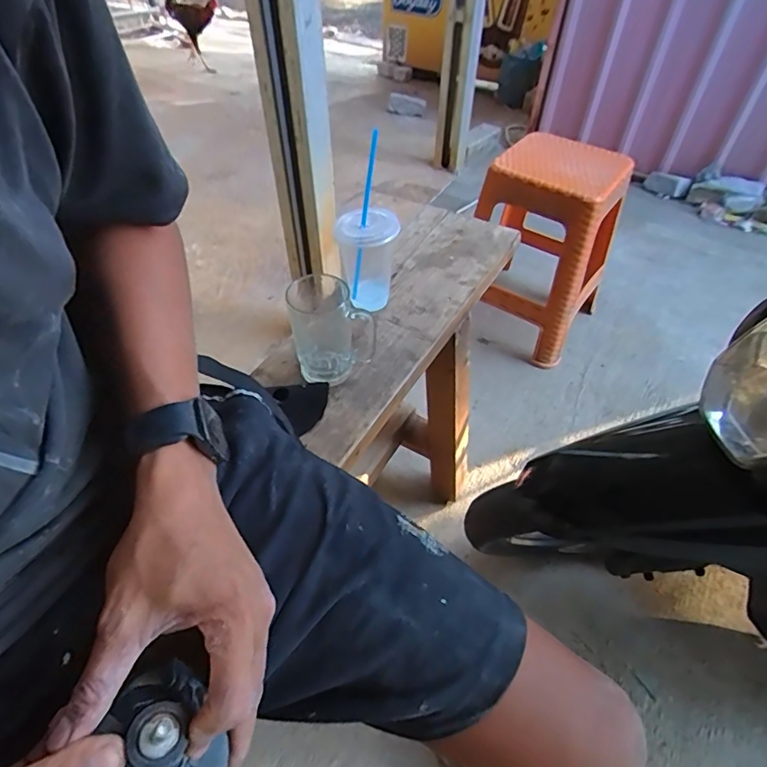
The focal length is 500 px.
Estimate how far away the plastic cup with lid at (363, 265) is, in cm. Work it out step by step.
Endpoints: (374, 206), (357, 308)
Real size ≈ 15.0 cm
Size in pixels = √((374 - 357)² + (308 - 206)²) = 103 px
Depth = focal length × real size / size in pixels = 500 × 15.0 / 103 = 72.8 cm
